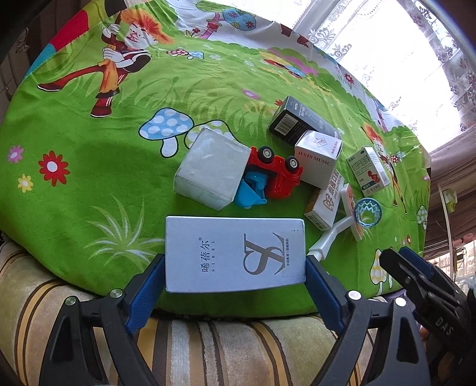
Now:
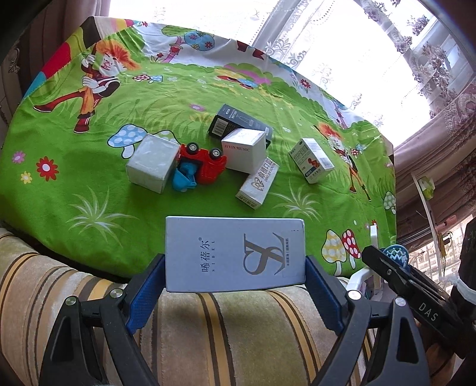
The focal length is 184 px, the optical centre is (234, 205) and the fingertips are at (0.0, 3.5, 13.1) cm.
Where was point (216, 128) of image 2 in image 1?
[281, 125]
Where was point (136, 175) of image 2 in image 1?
[189, 188]
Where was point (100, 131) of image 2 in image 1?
[127, 115]
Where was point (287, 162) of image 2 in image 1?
[346, 171]
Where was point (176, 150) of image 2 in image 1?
[247, 156]
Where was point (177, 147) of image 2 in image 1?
[248, 152]
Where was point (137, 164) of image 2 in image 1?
[193, 175]
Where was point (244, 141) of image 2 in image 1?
[323, 152]
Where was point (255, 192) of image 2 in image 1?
[326, 212]
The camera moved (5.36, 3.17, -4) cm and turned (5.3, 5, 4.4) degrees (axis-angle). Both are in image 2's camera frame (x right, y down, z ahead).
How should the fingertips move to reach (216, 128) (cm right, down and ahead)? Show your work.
Same point in image 1: (281, 125)
Lens distortion: too large to triangulate
Depth ≈ 23.7 cm
Right of the camera ≈ -2.5 cm
Down from the camera ≈ -10.6 cm
From the fingertips = (right, down, depth) − fingertips = (-2.5, -10.6, 23.7) − (0.0, 3.5, 13.1) = (-2.5, -14.1, 10.6) cm
Between the fingers? no
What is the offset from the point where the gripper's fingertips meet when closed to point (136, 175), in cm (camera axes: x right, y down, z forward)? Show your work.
Same point in image 1: (189, 188)
Lens distortion: too large to triangulate
Depth ≈ 15.9 cm
Right of the camera ≈ -9.6 cm
Down from the camera ≈ -2.9 cm
From the fingertips = (right, down, depth) − fingertips = (-9.6, -2.9, 15.9) − (0.0, 3.5, 13.1) = (-9.6, -6.4, 2.8) cm
Between the fingers? no
